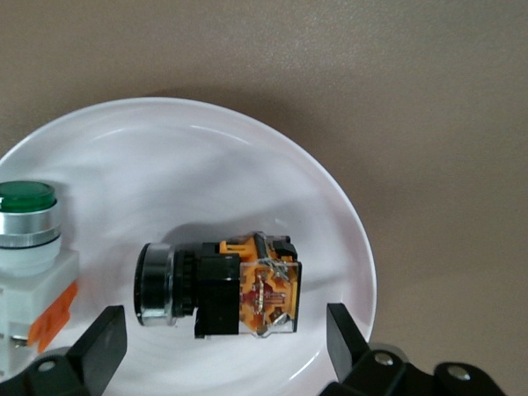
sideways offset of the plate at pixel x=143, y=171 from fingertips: Left: 1.4 in
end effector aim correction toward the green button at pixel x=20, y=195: Left: 3.1 in / up: 2.3 in
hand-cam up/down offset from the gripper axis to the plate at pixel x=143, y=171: Up: 2.6 in
